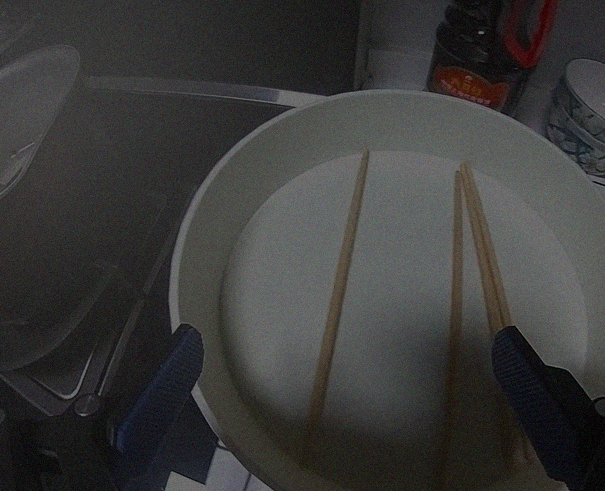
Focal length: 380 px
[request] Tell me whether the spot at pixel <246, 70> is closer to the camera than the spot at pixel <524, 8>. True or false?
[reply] False.
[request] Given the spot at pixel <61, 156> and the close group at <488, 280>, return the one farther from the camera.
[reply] close group at <488, 280>
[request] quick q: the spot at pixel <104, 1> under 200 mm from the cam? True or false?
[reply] False.
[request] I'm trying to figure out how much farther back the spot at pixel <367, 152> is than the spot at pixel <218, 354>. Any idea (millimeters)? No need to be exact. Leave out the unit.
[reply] 82
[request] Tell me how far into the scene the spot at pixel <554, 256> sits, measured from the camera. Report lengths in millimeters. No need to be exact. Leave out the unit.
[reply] 244
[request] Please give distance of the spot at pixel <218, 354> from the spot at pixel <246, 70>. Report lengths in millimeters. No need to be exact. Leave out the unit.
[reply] 299
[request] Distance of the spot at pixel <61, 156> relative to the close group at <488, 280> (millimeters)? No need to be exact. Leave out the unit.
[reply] 273
